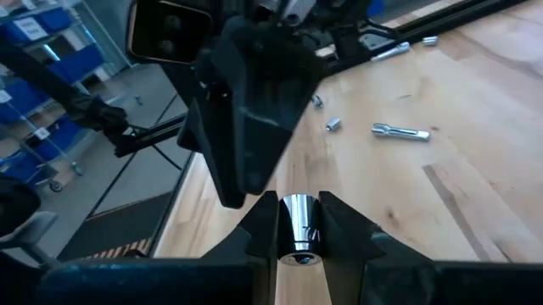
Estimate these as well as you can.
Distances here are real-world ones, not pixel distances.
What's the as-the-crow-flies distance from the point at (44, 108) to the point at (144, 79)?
Best guess: 229 cm.
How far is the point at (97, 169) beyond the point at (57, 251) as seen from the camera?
Around 100 cm deeper.
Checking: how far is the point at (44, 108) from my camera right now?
I'd estimate 305 cm.
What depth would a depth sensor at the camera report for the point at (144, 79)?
Looks like 515 cm.
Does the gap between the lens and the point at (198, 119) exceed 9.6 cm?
yes
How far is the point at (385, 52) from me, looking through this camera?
Maybe 53 cm.
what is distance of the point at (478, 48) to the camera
Roughly 44 cm from the viewpoint.
